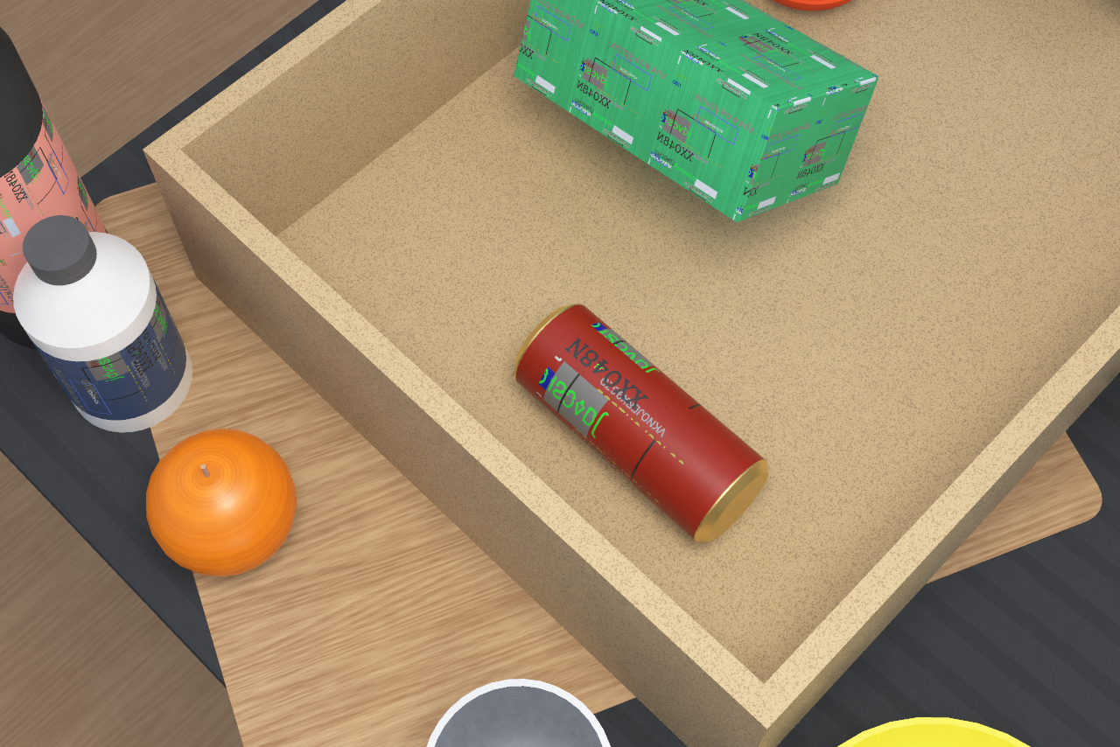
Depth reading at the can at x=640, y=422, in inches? 28.4
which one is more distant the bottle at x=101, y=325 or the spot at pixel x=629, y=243 spot at pixel x=629, y=243
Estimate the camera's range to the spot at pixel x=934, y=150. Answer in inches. 33.8
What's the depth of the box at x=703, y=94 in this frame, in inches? 28.1
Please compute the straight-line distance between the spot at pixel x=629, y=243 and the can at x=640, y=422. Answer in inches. 5.7
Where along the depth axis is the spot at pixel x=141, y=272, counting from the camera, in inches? 27.9
